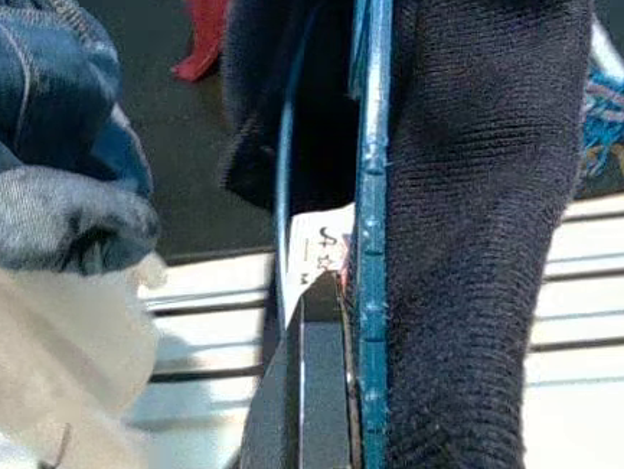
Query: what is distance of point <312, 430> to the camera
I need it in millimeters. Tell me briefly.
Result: Somewhere near 70 millimeters.
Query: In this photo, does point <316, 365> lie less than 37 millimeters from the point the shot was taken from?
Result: No
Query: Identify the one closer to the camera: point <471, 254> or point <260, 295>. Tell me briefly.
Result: Looks like point <471, 254>.
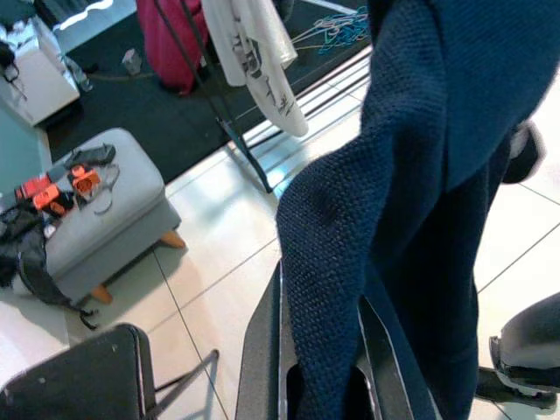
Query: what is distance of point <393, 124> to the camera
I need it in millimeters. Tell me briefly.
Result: Somewhere near 67 millimeters.
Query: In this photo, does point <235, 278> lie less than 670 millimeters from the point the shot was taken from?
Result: No
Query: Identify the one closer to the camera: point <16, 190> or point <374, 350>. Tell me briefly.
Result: Looks like point <374, 350>.
